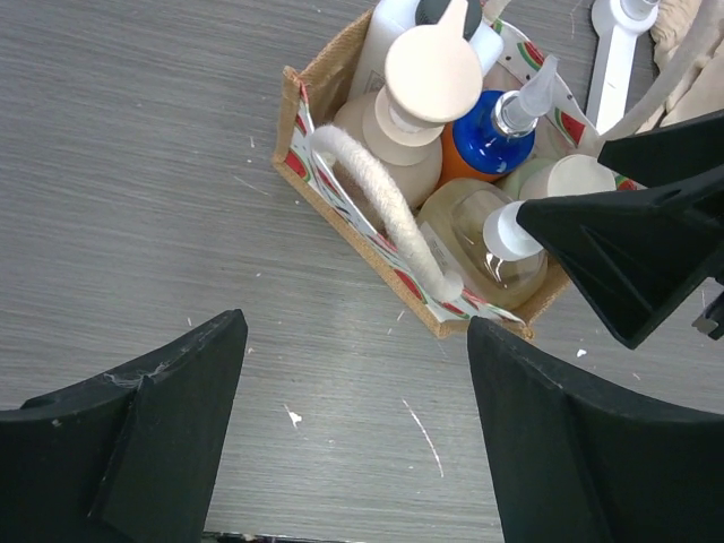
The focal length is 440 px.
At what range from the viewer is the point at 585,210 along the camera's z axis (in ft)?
0.593

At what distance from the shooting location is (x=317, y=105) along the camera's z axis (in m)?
0.303

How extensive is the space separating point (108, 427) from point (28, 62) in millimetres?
436

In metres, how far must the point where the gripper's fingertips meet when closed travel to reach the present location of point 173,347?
0.060

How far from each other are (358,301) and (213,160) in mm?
178

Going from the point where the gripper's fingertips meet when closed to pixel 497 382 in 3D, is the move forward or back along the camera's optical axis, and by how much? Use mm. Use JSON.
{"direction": "back", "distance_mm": 32}

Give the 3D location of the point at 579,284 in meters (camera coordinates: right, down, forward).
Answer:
(0.098, 0.005, 0.198)

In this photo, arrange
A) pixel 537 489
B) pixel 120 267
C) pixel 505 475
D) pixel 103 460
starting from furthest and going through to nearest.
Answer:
pixel 120 267
pixel 505 475
pixel 537 489
pixel 103 460

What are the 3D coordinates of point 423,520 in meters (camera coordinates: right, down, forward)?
(0.055, 0.219, 0.390)

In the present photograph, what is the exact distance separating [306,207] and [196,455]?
1.014 feet

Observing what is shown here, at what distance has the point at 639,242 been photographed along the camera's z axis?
0.166 meters

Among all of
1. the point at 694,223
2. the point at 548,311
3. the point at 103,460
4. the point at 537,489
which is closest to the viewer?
the point at 103,460

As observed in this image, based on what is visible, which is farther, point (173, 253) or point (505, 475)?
point (173, 253)

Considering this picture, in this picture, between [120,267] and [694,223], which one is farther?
[120,267]

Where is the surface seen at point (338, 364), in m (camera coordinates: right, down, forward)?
(-0.020, 0.080, 0.390)

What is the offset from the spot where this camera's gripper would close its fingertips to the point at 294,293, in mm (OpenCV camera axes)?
(-57, 0, 240)

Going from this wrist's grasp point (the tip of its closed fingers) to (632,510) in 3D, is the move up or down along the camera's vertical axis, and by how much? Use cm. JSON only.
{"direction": "down", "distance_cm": 1.8}

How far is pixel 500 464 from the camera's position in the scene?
115 mm

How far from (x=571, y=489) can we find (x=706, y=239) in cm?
11.1

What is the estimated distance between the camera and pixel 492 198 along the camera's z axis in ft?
0.863

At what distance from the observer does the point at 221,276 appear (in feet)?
1.248

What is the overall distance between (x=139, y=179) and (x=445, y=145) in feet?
0.848

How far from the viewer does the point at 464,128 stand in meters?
0.282

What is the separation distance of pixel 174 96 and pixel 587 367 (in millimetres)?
459

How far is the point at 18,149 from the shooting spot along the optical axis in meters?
0.363

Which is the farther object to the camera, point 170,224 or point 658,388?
point 658,388

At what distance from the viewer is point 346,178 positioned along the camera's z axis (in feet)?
0.920
